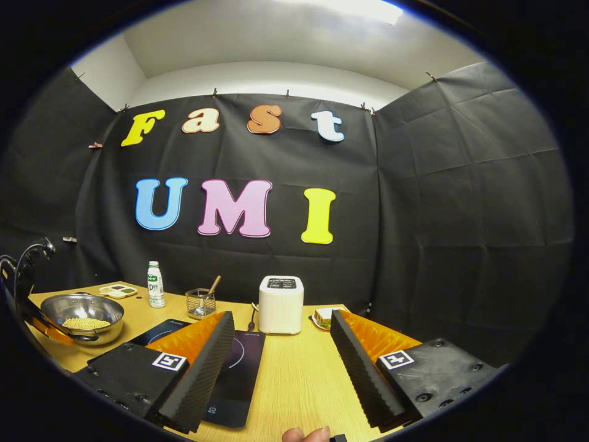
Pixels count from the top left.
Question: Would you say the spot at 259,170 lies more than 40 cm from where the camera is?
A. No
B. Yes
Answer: B

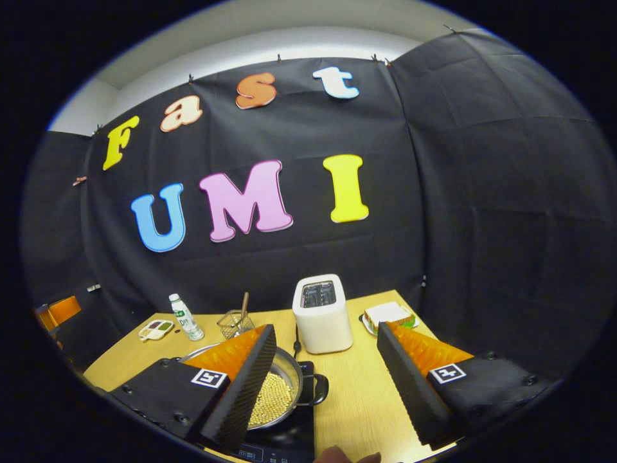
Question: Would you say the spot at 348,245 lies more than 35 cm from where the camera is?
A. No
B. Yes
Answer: B

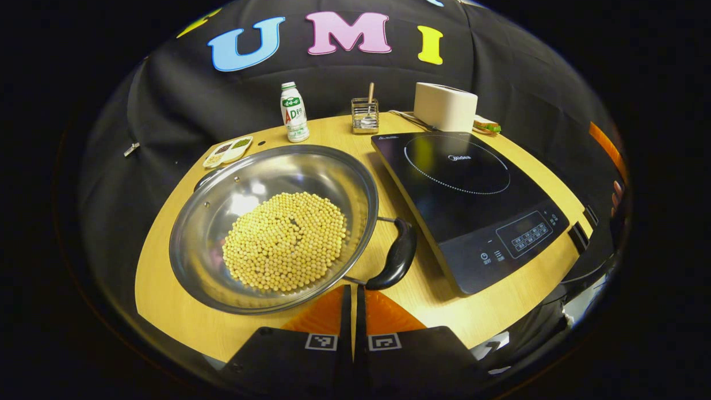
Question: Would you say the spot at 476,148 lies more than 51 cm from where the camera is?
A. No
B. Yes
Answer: A

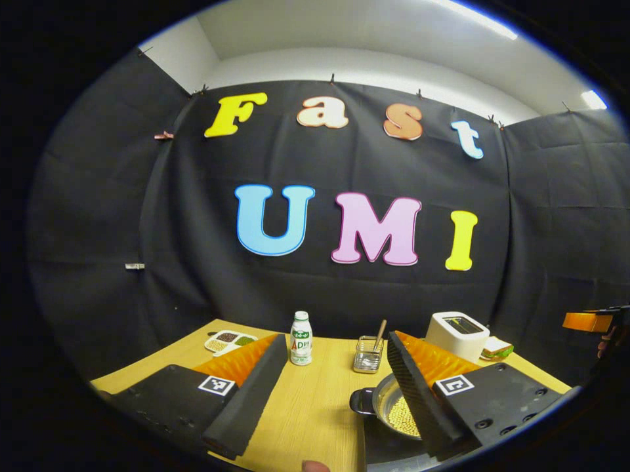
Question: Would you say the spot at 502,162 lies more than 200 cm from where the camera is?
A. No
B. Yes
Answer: A

